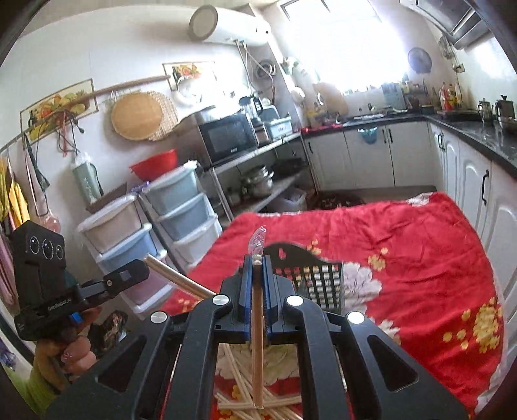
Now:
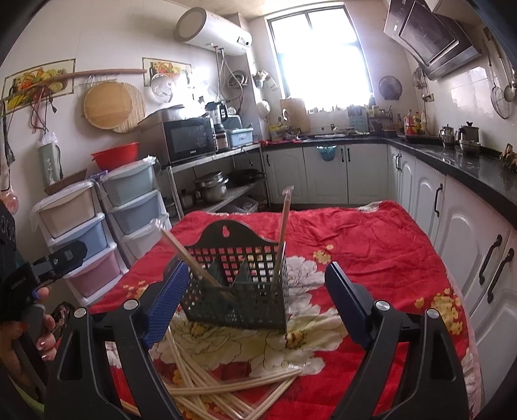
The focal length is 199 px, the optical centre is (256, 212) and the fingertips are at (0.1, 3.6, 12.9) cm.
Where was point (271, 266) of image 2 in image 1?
[327, 278]
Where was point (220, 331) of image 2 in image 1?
[278, 347]
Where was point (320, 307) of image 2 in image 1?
[375, 320]
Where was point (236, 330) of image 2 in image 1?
[294, 346]
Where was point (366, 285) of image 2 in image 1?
[419, 294]
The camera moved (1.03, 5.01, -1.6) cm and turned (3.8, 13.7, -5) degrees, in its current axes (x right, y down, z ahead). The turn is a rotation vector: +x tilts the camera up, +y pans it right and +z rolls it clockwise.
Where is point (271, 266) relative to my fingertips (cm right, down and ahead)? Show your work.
In image 1: (327, 278)
Lens distortion: too large to triangulate
Estimated depth ≈ 30.6 cm
Right of the camera ≈ 2.4 cm
Down from the camera ≈ 8.5 cm
Offset = (right, down, depth) - fingertips = (2.4, 8.5, 30.6) - (0.1, 3.6, 12.9) = (2.3, 4.9, 17.7) cm
Is that point where the fingertips would close? no
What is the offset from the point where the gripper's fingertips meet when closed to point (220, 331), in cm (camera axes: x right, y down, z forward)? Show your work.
In image 1: (278, 347)
Lens distortion: too large to triangulate
Estimated depth ≈ 26.2 cm
Right of the camera ≈ -5.5 cm
Down from the camera ≈ 18.2 cm
Offset = (right, down, depth) - fingertips = (-5.5, 18.2, 26.2) - (0.1, 3.6, 12.9) = (-5.6, 14.6, 13.3) cm
Is that point where the fingertips would close? no
